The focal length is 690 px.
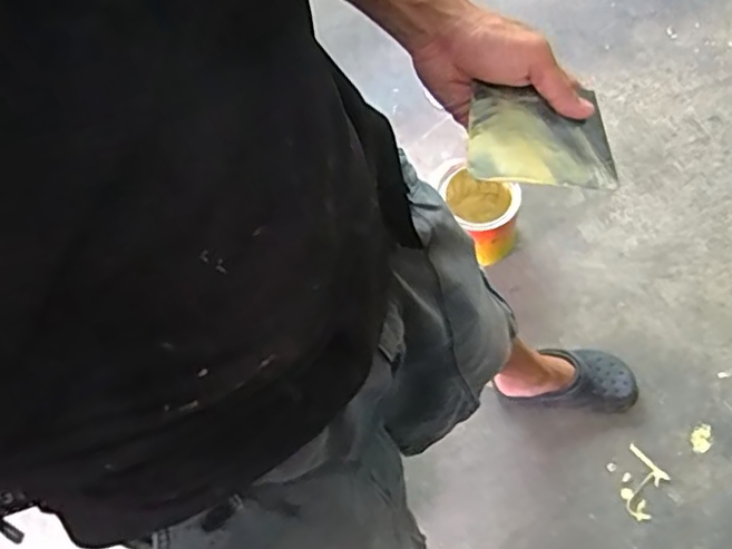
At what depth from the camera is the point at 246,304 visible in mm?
364

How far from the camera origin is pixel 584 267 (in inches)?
53.15

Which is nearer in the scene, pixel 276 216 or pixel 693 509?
pixel 276 216

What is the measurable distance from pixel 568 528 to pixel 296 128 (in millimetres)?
1020

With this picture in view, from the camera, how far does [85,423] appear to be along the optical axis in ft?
1.156

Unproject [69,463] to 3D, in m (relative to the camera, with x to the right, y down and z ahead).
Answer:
(-0.143, 0.093, 0.377)

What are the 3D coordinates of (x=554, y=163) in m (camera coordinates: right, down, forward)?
(0.140, -0.082, 0.492)

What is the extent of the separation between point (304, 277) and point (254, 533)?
248 millimetres

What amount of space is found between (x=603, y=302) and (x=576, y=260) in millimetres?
102

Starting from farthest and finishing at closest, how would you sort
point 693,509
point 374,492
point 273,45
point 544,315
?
point 544,315 > point 693,509 > point 374,492 > point 273,45

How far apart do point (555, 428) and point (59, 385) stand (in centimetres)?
106.1

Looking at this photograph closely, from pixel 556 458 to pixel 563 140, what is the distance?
2.807 feet

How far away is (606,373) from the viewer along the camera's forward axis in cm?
120.8

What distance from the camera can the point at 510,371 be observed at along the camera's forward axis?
1.158 metres

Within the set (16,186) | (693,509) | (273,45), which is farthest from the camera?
(693,509)

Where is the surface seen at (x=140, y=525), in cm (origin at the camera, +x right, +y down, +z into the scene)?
(-13.6, 15.6, 46.8)

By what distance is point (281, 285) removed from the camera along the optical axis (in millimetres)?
368

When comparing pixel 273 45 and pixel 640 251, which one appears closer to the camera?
pixel 273 45

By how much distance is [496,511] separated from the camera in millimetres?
1190

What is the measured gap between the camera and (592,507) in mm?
1166

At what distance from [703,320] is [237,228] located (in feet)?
3.897

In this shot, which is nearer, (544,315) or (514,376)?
(514,376)

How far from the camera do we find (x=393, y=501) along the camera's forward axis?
74.2cm
